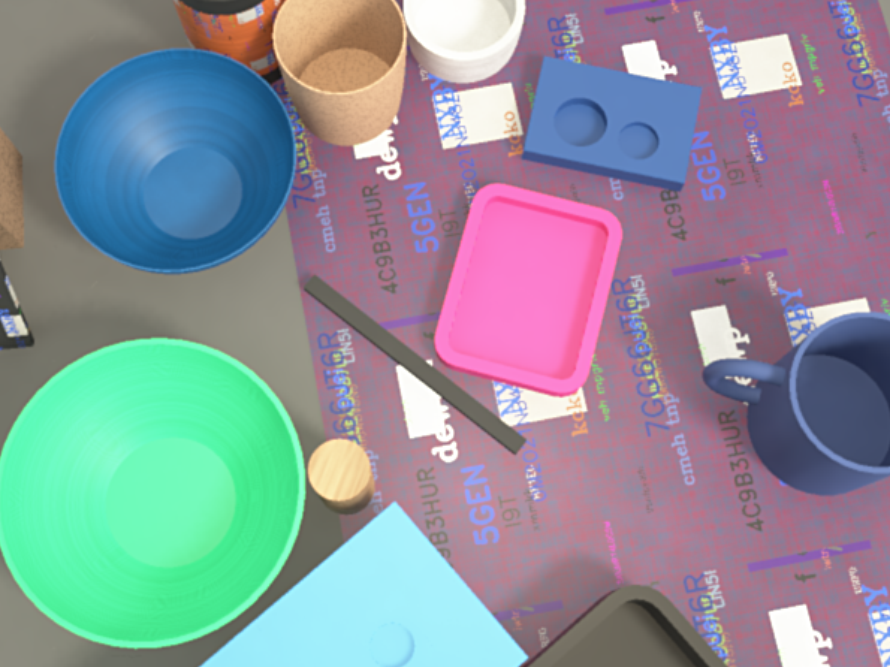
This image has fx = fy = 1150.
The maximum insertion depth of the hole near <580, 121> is 0.9 centimeters.
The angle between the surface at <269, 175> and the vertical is 44 deg.
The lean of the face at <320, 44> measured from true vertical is 6 deg.
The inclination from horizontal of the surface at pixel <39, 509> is 51 deg.
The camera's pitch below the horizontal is 74 deg.
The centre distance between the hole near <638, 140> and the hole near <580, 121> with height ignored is 3.7 centimeters.
